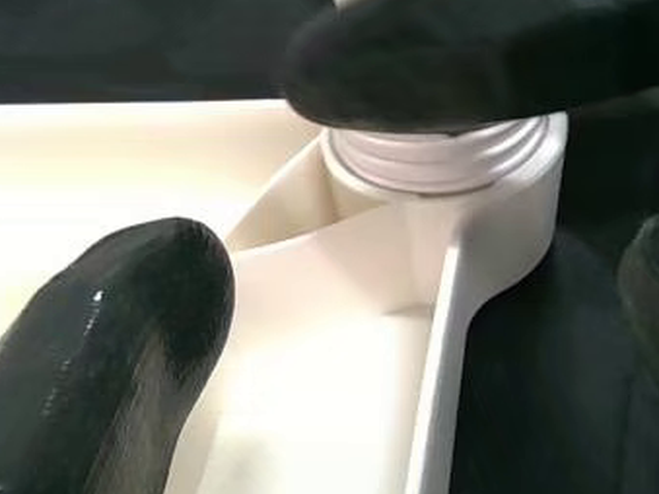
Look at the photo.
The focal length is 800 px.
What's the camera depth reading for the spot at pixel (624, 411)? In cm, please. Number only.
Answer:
15.3
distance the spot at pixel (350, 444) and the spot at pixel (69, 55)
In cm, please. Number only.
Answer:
19.0
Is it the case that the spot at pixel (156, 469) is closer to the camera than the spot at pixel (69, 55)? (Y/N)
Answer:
Y.
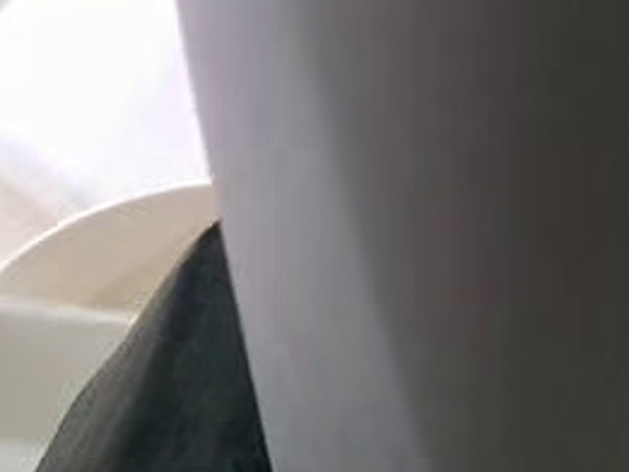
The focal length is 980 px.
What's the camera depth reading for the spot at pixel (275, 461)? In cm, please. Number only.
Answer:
6.7
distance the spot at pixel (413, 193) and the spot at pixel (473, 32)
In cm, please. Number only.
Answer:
1.1
